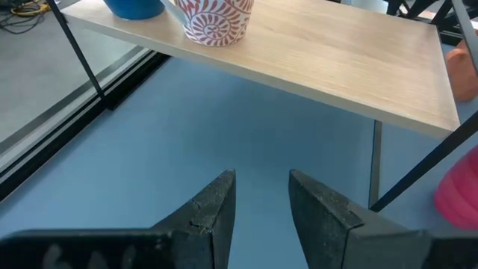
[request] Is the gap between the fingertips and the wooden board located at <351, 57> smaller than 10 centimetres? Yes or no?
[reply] no
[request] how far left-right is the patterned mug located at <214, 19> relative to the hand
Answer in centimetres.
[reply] Measured left/right from the fingertips, the patterned mug located at <214, 19> sits 3.4 centimetres to the left.
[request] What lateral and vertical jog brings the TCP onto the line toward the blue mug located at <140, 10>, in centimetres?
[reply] Pointing the fingers straight at the blue mug located at <140, 10> calls for a shift of 11.6 centimetres to the left and 9.4 centimetres up.
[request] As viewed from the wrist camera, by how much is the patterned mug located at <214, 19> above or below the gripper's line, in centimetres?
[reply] In the gripper frame, the vertical correction needed to align with the patterned mug located at <214, 19> is 8.0 centimetres up.
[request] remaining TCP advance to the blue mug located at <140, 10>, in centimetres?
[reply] Only counting the approach direction, the blue mug located at <140, 10> is forward of the fingertip plane by 18.3 centimetres.
